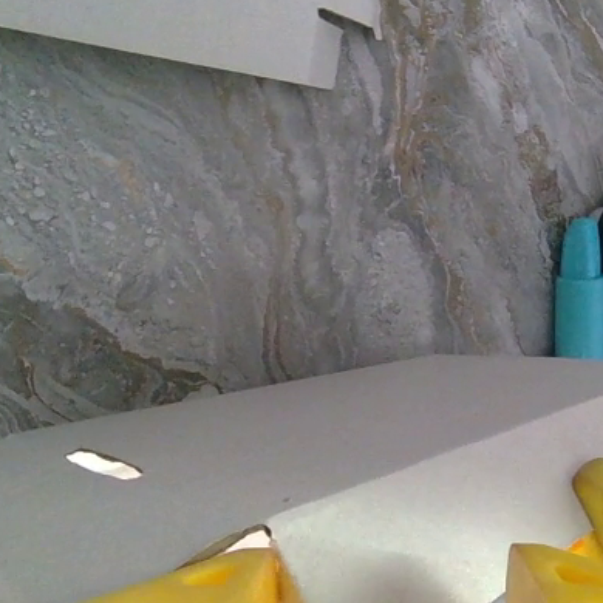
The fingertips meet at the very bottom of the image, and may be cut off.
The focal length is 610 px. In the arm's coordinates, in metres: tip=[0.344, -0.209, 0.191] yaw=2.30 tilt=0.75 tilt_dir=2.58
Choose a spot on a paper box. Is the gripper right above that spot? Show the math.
Paper box: pixel (396, 476)
Where the gripper would land: (343, 546)
Offset right in the picture: about 0.017 m
Offset up in the picture: about 0.005 m
Picture right, in the arm's axes = (cos(yaw), sin(yaw)) = (cos(2.30), sin(2.30)) = (-0.666, 0.746)
Picture up, in the arm's axes = (-sin(yaw), cos(yaw)) = (-0.746, -0.666)
Move = offset right * picture right + offset up * picture up = 0.017 * (-0.666, 0.746) + 0.005 * (-0.746, -0.666) = (-0.015, 0.009) m
Target = tip + move = (0.344, -0.209) + (-0.015, 0.009) = (0.329, -0.200) m
Distance to move = sqrt((-0.015)^2 + 0.009^2) = 0.017 m
Lined up (within 0.02 m)? 0.017 < 0.02, so yes
